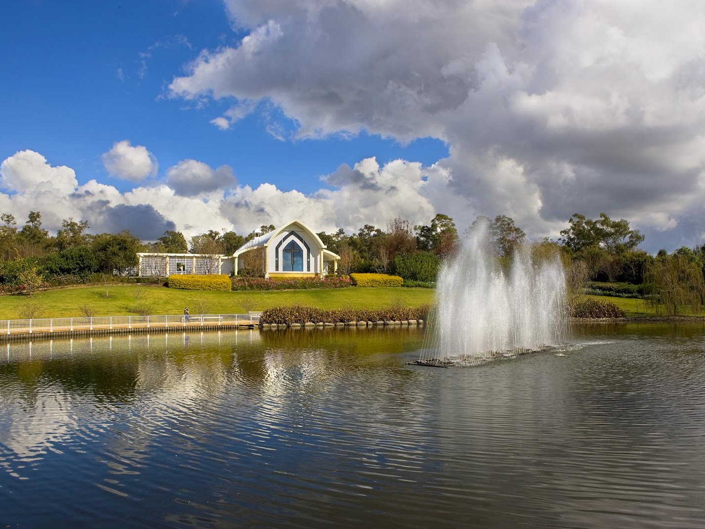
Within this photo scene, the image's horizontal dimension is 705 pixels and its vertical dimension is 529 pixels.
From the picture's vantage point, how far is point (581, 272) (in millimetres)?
47258

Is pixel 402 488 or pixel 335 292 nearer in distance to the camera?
pixel 402 488

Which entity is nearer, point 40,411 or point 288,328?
point 40,411

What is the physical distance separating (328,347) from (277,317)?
13.3 metres

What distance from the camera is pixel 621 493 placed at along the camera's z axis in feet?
23.9

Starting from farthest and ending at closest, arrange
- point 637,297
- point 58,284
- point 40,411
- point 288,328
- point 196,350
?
point 637,297
point 58,284
point 288,328
point 196,350
point 40,411

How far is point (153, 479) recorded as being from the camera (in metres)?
8.10

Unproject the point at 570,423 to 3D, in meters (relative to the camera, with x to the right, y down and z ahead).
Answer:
(4.55, 3.32, 10.91)

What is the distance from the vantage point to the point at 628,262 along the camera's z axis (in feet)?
223

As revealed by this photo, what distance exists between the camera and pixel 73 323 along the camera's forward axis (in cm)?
3224

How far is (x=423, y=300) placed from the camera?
50.5m

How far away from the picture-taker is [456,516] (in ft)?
21.9

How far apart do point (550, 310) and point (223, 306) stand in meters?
25.9

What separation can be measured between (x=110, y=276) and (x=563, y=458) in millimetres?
50087

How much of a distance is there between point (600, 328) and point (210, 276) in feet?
116

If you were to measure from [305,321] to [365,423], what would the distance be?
27.6 metres

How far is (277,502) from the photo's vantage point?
283 inches

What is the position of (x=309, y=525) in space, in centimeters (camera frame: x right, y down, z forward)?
(-54, 329, 649)

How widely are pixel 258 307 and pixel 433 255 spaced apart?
91.6 ft

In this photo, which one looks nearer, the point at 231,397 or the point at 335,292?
the point at 231,397

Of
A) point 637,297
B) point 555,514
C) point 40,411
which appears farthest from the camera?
point 637,297

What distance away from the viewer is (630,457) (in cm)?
878

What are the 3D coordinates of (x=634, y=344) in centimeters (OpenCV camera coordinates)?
(1378, 393, 2560)
